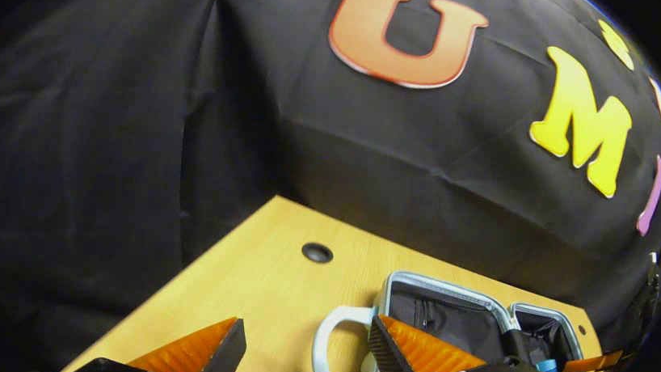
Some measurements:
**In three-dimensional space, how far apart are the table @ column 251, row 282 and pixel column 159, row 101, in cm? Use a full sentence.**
The direct distance between the table @ column 251, row 282 and pixel column 159, row 101 works out to 37.7 cm.

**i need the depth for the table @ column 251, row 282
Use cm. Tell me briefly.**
The depth of the table @ column 251, row 282 is 27.6 cm.

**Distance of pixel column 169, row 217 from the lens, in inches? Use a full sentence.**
From the viewpoint of this photo, pixel column 169, row 217 is 17.8 in away.

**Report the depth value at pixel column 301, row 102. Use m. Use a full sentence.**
The distance between the lens and pixel column 301, row 102 is 0.448 m.

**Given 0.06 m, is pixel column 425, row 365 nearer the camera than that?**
no

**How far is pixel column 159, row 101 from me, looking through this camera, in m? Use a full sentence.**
The distance from the camera to pixel column 159, row 101 is 0.355 m.

